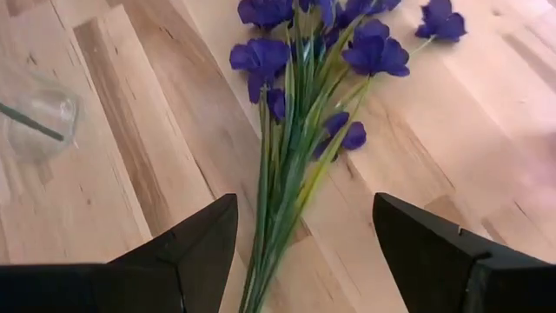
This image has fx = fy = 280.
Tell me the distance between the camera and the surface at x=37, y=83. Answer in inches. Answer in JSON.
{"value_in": 8.3}

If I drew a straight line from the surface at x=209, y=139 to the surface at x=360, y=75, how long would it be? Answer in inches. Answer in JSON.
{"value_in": 4.2}

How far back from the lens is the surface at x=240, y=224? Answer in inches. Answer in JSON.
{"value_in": 6.7}

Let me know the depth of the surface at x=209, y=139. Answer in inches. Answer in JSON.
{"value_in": 7.3}

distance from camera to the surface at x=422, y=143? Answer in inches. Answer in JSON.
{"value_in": 6.8}

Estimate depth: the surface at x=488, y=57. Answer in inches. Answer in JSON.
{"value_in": 7.3}

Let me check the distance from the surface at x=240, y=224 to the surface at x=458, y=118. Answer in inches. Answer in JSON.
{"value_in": 5.9}

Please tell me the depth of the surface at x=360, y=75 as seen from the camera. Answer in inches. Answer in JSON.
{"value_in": 7.4}

